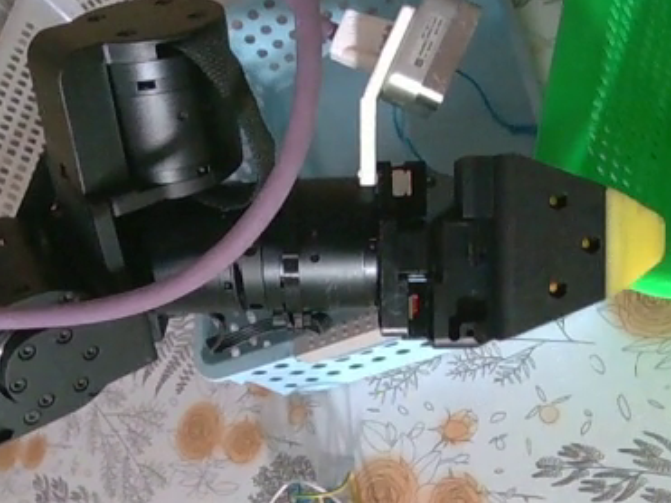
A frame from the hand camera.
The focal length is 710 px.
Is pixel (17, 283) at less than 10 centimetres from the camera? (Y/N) N
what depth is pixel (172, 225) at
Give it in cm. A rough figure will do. ~27 centimetres
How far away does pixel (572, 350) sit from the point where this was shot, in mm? ~359 millimetres
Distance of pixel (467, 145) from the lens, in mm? ~449 millimetres
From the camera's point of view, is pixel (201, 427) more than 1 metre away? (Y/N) N
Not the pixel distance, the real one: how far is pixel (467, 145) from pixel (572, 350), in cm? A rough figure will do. ~15 centimetres
